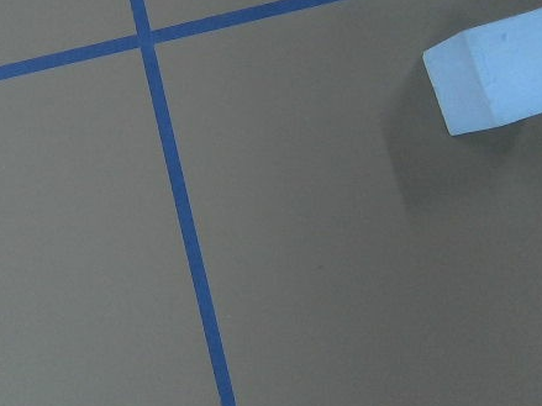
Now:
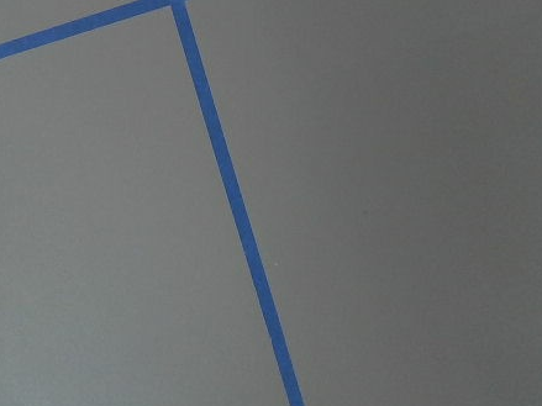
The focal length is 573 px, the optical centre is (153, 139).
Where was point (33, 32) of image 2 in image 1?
[4, 64]
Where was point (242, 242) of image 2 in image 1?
[197, 289]
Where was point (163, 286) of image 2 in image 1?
[113, 331]
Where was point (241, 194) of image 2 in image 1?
[198, 238]
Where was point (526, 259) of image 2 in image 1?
[481, 324]
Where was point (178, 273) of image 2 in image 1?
[129, 318]
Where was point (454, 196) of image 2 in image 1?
[410, 254]
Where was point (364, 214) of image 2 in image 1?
[321, 266]
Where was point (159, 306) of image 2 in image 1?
[107, 353]
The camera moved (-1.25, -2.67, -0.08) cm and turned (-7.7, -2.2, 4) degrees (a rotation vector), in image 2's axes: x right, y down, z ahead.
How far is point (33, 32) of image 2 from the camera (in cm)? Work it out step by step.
In image 1: (4, 64)
Lens distortion: small
With the camera's turn undone = (4, 64) rotated by (7.7, 2.2, -4) degrees = (16, -5)
Shift in y = -5 - 32 = -37 px
Pixels from centre = -5 - 139 = -144 px
Depth = (focal length * move down - pixels from centre * move ahead) / shift = (573 * (-2.67) - (-144) * (-0.08)) / (-37) = (-1529.91 - 11.52) / (-37) = -1541.43 / (-37) = 41.7 cm
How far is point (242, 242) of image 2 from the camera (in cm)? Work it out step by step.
In image 1: (197, 289)
Lens distortion: small
With the camera's turn undone = (197, 289) rotated by (7.7, 2.2, -4) degrees = (225, 205)
Shift in y = 205 - 242 = -37 px
Pixels from centre = 205 - 139 = 66 px
Depth = (focal length * move down - pixels from centre * move ahead) / shift = (573 * (-2.67) - 66 * (-0.08)) / (-37) = (-1529.91 - (-5.28)) / (-37) = -1524.63 / (-37) = 41.2 cm
